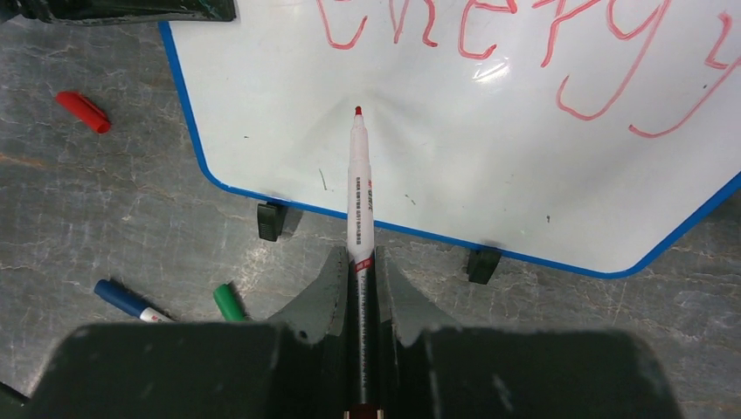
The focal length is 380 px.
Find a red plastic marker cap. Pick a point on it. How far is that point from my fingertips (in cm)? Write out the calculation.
Where the fingertips would meet: at (365, 254), depth ≈ 14.9 cm
Red plastic marker cap: at (70, 99), depth ≈ 28.7 cm
Ahead = object depth − fingertip depth = 28.7 − 14.9 = 13.8 cm
Right of the fingertips ≈ -22.8 cm
Down from the fingertips ≈ -10.3 cm
Distance = √(ahead² + right² + down²) = √(13.8² + (-22.8)² + (-10.3)²) = 28.6 cm
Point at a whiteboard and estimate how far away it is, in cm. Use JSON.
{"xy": [551, 106], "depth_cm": 17.3}
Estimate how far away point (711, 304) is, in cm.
27.1
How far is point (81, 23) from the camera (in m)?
0.175
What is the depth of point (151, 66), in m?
0.294
